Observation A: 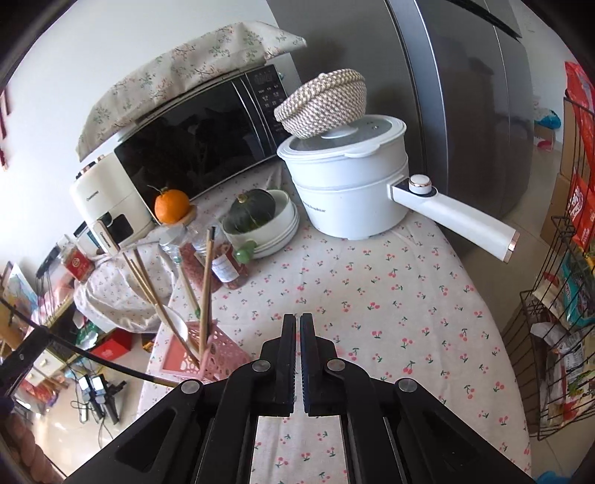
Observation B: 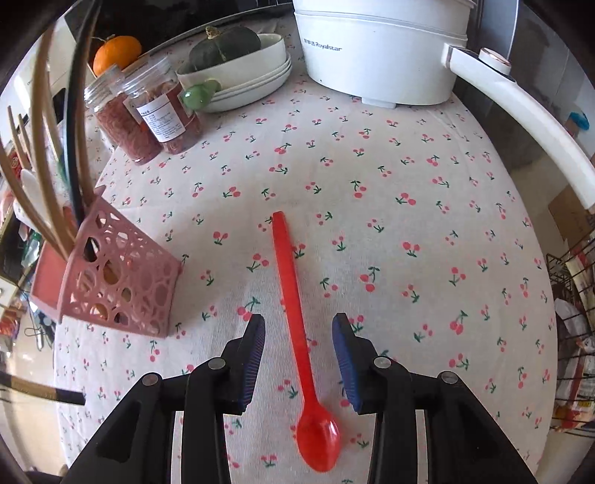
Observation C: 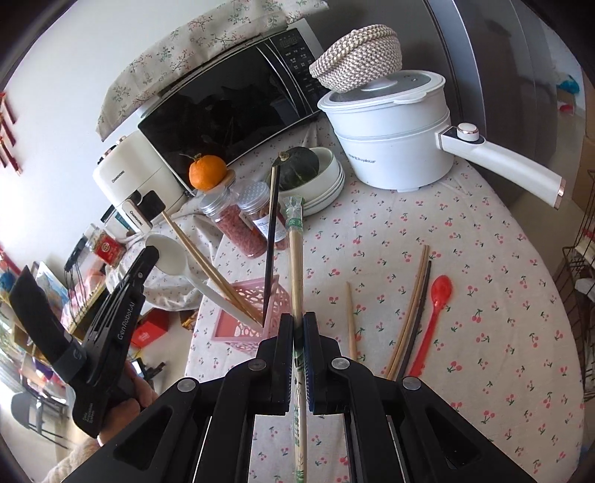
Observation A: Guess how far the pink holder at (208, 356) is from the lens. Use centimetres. 22.2 centimeters.
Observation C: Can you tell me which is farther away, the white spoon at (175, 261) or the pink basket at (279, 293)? The pink basket.
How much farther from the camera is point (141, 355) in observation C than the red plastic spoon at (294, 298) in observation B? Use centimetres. 77.8 centimeters.
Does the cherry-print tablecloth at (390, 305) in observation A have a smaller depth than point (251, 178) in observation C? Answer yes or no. Yes.
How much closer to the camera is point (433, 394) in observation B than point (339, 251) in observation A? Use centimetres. 34.7 centimeters.
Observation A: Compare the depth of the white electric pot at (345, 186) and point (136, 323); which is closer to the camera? The white electric pot at (345, 186).
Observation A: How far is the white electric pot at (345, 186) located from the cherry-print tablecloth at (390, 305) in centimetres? 18.4 centimeters.
